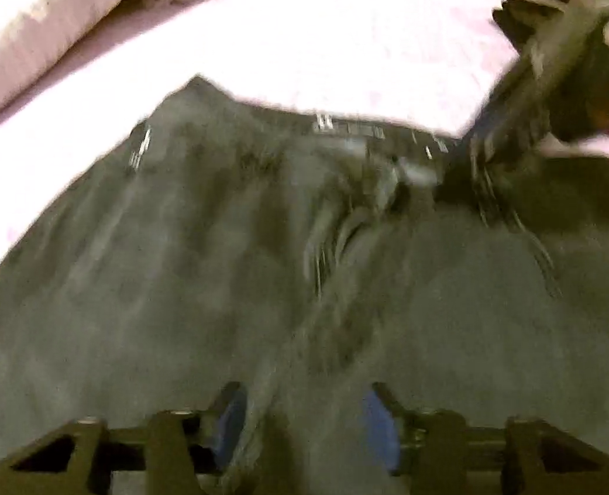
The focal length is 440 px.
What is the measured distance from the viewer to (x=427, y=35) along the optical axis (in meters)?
0.471

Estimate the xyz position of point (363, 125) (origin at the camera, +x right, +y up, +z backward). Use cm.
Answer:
(4.6, 9.8, -35.1)

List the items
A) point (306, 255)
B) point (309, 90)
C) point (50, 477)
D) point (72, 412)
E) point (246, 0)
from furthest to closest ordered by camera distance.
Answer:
point (246, 0)
point (309, 90)
point (306, 255)
point (72, 412)
point (50, 477)

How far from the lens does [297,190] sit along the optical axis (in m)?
0.293

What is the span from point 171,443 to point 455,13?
1.995ft

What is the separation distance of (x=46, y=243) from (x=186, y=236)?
0.103 meters

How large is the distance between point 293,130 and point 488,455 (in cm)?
29.9

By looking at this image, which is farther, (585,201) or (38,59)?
(38,59)

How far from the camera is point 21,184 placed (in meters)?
0.309

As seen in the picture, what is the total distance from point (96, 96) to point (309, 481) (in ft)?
1.228

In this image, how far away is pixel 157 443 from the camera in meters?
0.085

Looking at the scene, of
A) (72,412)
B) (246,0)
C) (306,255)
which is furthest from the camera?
(246,0)

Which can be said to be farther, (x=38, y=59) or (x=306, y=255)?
(x=38, y=59)

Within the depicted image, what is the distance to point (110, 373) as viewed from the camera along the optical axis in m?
0.204

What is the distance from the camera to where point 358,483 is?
173 millimetres

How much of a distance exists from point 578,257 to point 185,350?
0.242 m

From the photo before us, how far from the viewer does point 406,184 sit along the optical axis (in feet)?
0.959

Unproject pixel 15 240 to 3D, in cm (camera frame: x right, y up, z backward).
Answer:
(-20.6, 1.1, -27.5)

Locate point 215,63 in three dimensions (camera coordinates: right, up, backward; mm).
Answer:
(-88, 184, -418)

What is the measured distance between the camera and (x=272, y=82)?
398mm

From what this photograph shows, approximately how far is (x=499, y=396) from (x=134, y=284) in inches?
7.77

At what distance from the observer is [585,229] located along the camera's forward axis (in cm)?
26.7
